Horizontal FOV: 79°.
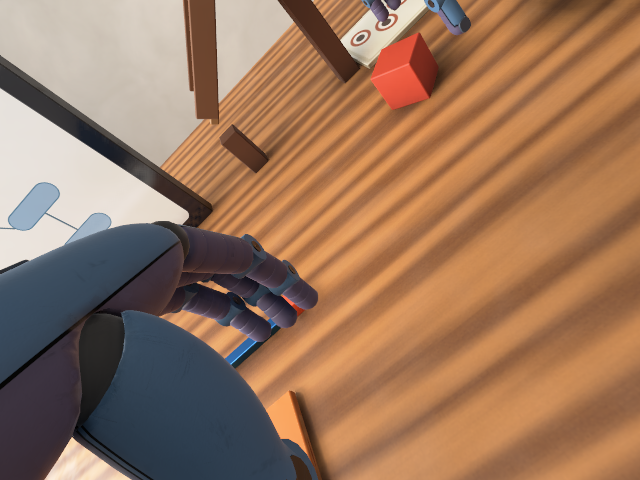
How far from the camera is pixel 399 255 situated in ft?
1.12

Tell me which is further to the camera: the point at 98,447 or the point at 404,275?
the point at 404,275

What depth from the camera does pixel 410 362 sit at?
0.929 feet

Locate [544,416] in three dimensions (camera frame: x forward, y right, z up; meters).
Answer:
(0.217, 0.126, -0.099)

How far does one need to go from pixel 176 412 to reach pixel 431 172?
33.4 cm

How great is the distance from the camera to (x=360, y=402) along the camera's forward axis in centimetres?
29.2

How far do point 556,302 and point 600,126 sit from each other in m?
0.14

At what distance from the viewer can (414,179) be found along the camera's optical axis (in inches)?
14.84

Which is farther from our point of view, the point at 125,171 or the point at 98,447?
the point at 125,171

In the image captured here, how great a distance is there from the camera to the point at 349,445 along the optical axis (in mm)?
280

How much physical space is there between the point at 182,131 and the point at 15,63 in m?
0.89

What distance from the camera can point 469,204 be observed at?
321 mm

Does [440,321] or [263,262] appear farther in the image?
[440,321]

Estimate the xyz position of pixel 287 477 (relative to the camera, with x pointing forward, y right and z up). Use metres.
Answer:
(0.093, -0.008, -0.057)

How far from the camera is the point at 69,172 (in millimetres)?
527

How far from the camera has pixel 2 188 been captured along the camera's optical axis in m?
0.51

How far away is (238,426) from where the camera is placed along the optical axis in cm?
8.5

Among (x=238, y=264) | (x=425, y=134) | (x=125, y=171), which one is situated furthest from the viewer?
(x=125, y=171)

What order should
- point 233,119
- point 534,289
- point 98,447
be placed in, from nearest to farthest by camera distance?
point 98,447 → point 534,289 → point 233,119

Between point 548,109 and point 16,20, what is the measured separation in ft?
8.49

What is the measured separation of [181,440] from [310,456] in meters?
0.24

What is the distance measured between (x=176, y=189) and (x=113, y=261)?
0.53 meters

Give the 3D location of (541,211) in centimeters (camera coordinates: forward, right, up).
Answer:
(27.9, 16.0, 2.1)
